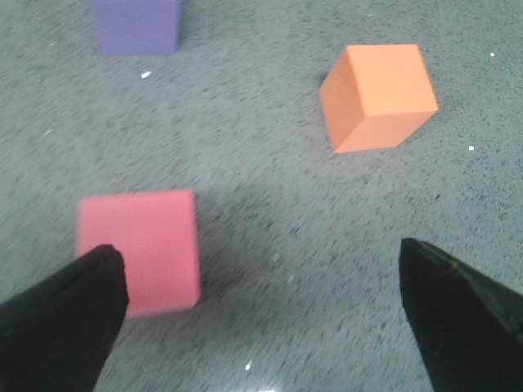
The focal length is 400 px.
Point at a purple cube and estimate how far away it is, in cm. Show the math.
Position in the image: (136, 24)
Endpoints: (95, 27), (179, 27)
Size in the image = 179 − 95 = 84 px
Actual size ≈ 5.9 cm
Depth = focal length × actual size ÷ size in the image = 400 × 5.9 ÷ 84 = 28.1 cm
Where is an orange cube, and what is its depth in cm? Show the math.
Position in the image: (377, 96)
Endpoints: (322, 107), (430, 82)
Size in the image = √((430 − 322)² + (107 − 82)²) = 111 px
Actual size ≈ 8.4 cm
Depth = focal length × actual size ÷ size in the image = 400 × 8.4 ÷ 111 = 30.3 cm
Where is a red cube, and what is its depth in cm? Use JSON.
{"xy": [140, 250], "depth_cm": 21.3}
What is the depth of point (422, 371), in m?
0.281
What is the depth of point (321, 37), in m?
0.373
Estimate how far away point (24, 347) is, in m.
0.064
